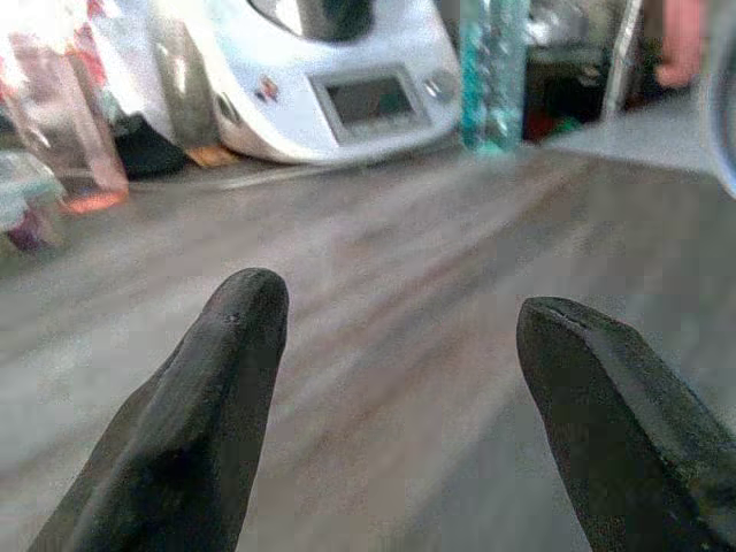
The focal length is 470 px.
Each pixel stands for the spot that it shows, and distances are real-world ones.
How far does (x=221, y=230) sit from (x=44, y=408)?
0.654 ft

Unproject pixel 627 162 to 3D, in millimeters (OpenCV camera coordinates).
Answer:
(274, -117, 497)

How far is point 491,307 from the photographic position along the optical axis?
259mm

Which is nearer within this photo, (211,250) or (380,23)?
(211,250)

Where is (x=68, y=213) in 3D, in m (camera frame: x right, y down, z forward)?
(-0.276, -0.054, 0.427)

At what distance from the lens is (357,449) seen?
178 millimetres

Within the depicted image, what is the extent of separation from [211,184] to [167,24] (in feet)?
0.68

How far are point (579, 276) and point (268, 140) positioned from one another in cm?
31.7

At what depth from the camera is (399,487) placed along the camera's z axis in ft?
0.53

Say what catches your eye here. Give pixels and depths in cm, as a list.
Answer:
- tabletop (380,311): 26.2 cm

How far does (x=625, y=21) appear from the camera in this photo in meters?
0.64

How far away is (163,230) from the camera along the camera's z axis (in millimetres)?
386

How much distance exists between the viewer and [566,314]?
3.55 inches

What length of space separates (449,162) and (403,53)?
14.4cm

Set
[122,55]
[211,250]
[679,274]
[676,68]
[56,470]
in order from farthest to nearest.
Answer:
1. [676,68]
2. [122,55]
3. [211,250]
4. [679,274]
5. [56,470]

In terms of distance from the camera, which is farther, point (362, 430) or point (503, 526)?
point (362, 430)

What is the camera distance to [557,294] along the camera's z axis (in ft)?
0.87

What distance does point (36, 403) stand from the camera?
0.21m
